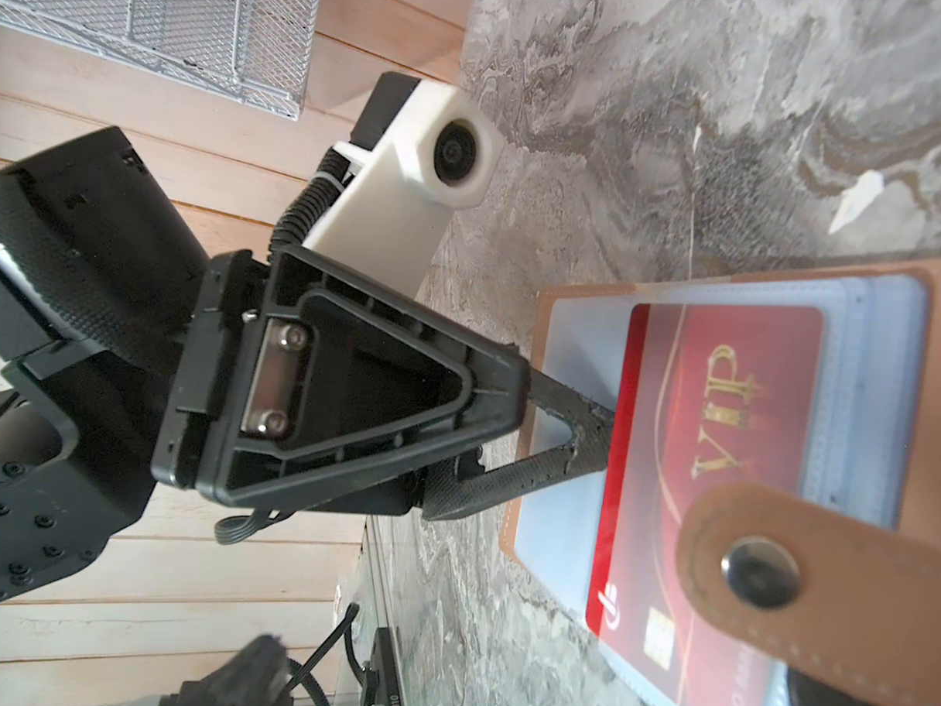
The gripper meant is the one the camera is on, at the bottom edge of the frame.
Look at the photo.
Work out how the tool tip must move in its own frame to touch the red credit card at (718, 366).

Measured from the fingertips in the gripper's frame, the red credit card at (718, 366) lies 1.5 in right, 1.4 in up and 1.7 in forward.

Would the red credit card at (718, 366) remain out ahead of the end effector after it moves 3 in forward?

No

